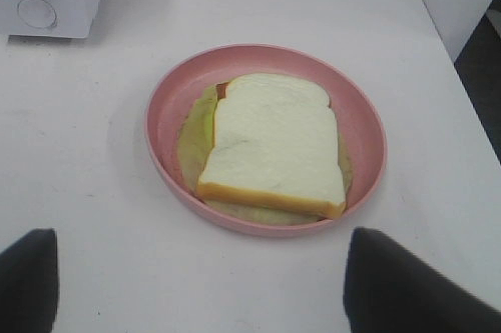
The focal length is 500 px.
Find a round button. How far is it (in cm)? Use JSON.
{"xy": [36, 11], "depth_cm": 48.8}
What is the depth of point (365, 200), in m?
0.388
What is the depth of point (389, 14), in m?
0.606
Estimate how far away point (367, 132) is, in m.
0.449
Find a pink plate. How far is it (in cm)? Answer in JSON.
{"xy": [220, 64], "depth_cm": 49.7}
